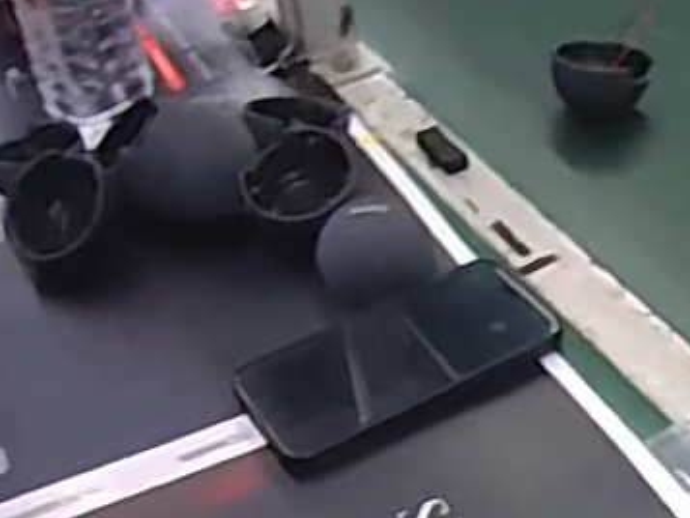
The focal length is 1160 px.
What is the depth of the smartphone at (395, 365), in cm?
54.9
